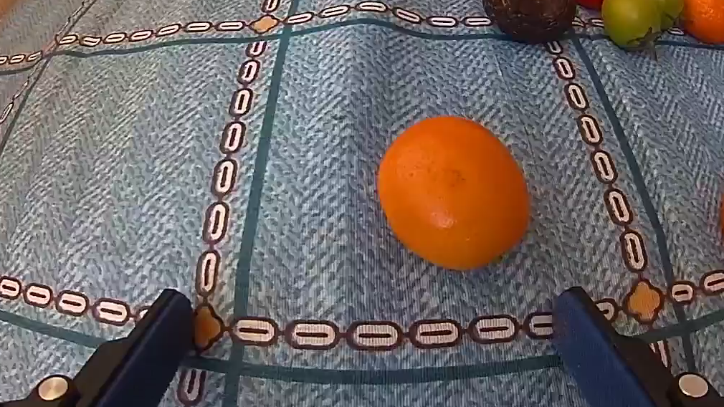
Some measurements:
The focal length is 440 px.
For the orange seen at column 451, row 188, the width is 36 mm.
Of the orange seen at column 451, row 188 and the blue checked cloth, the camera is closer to the orange.
